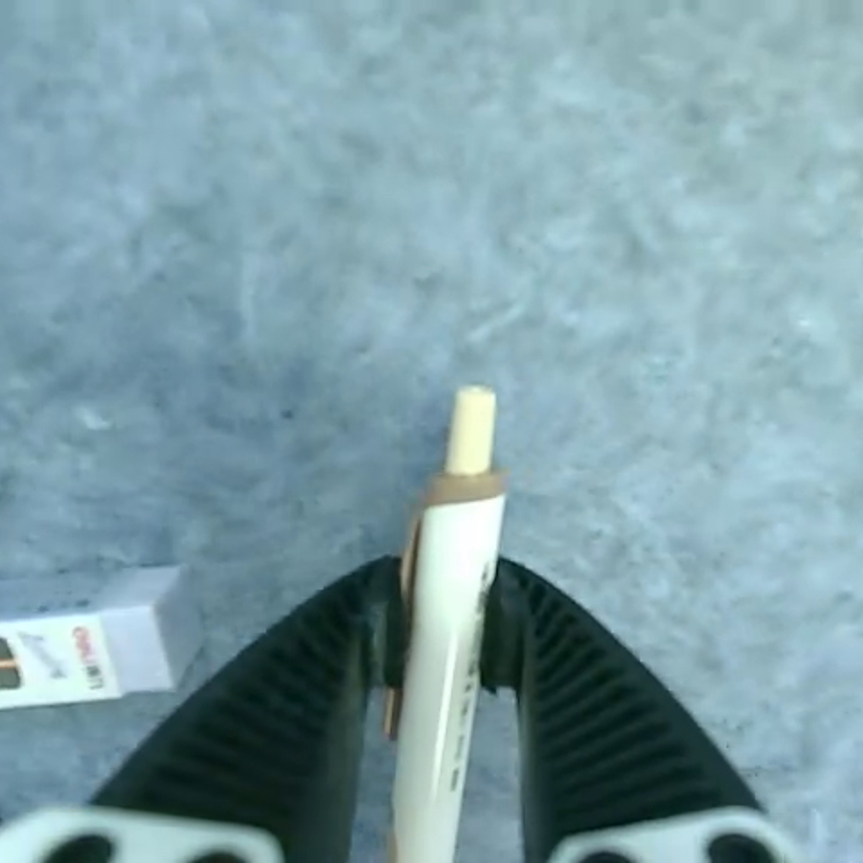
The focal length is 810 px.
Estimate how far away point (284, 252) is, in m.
0.12
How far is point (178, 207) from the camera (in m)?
0.12
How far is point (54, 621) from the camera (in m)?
0.12
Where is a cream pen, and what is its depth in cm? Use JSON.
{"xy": [462, 457], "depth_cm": 12.1}
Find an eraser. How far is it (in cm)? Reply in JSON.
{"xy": [38, 655], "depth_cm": 12.7}
